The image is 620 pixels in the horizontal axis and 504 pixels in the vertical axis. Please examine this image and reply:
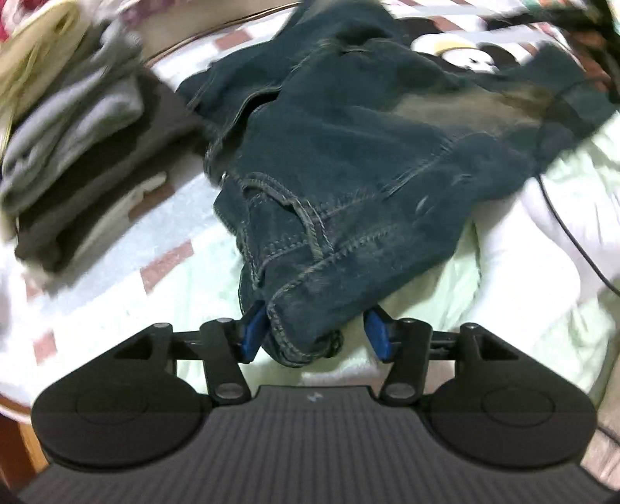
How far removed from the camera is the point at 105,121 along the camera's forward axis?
207 millimetres

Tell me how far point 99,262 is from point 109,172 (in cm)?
12.2

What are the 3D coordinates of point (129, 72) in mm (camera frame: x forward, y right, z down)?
(209, -182, -167)

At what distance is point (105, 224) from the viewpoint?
285mm

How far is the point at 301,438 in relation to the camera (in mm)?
47

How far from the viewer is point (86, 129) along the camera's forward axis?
196 mm

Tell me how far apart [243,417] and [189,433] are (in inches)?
0.49

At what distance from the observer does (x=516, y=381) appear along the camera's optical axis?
0.055 metres

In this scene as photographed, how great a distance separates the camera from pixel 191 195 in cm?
31.8

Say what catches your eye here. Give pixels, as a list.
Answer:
- light green garment (446, 290)
- black cable (561, 217)

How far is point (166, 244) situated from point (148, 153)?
0.102 m

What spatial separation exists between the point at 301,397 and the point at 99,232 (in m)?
0.349

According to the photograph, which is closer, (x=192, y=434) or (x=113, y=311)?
(x=192, y=434)

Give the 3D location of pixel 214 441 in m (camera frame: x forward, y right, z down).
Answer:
(0.044, -0.019, 0.039)

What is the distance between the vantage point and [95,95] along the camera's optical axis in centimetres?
18.7

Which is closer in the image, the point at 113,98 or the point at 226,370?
the point at 226,370

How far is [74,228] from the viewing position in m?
0.253

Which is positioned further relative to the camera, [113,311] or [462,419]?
[113,311]
